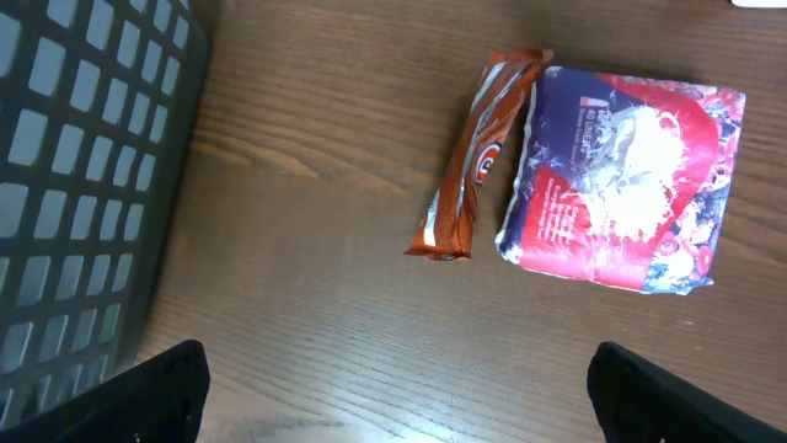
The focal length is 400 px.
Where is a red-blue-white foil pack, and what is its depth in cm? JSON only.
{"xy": [627, 185], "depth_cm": 23.9}
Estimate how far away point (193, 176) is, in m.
0.34
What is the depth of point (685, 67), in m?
0.30
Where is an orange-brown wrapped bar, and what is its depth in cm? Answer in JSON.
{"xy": [480, 153], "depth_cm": 29.0}
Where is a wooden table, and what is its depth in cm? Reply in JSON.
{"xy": [284, 222], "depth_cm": 32.9}
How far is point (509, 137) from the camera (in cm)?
31.2
